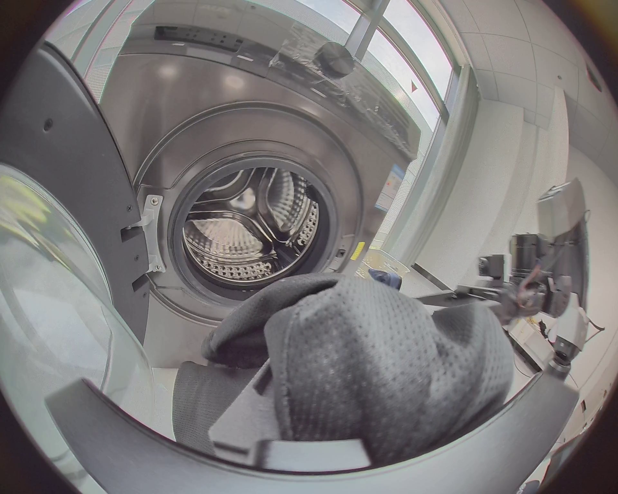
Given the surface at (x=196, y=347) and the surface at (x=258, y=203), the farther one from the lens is the surface at (x=258, y=203).
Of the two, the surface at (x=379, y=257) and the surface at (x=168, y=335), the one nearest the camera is the surface at (x=168, y=335).
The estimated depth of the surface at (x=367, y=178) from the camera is 12 in.
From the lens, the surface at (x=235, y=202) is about 19 in away.
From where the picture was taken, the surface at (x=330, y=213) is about 13 in away.
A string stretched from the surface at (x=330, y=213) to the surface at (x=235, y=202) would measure 13 in.
